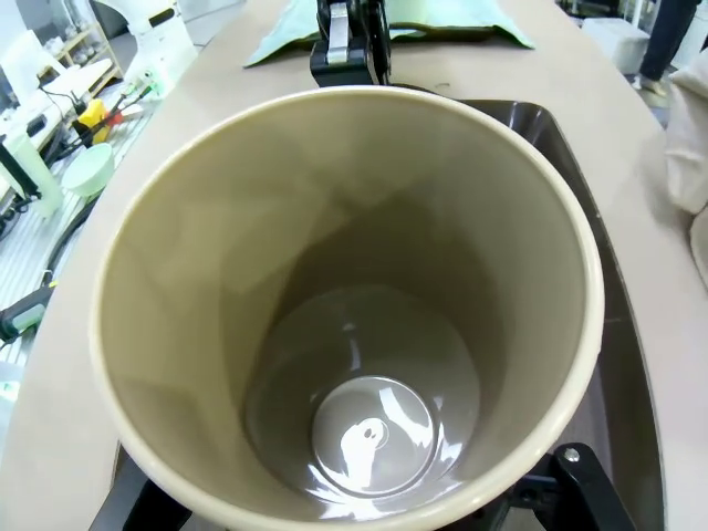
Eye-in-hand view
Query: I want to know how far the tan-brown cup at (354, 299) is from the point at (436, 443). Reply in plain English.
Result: Just about 2.6 inches.
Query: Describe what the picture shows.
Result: A large, glossy tan cup-like container is seen from above over a dark tray on a beige tabletop, with black gripper parts at the edges and a cluttered workspace behind.
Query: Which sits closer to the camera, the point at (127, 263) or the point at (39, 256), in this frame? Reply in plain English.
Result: That would be the point at (127, 263).
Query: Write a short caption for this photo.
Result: A close look down into a shiny tan container on a beige table.
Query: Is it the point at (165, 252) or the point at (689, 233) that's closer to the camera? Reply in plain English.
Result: It's the point at (165, 252).
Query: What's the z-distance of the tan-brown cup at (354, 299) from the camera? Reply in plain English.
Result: I'd estimate 6.3 inches.
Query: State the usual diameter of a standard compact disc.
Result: 12 centimetres.
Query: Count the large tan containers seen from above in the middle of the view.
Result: Just one.
